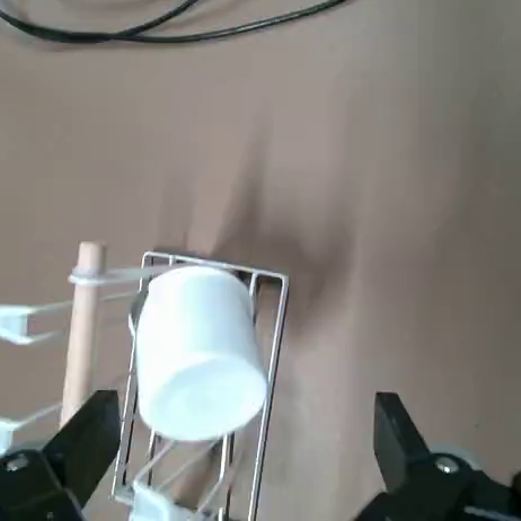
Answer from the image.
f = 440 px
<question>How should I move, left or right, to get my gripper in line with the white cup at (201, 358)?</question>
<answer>Left</answer>
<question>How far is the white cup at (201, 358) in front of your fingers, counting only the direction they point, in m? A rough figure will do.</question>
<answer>Approx. 0.04 metres</answer>
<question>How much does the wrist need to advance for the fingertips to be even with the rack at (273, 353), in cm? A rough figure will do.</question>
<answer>Approx. 20 centimetres</answer>
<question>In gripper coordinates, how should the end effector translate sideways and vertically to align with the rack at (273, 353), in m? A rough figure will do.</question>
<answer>Right by 0.01 metres, down by 0.06 metres</answer>
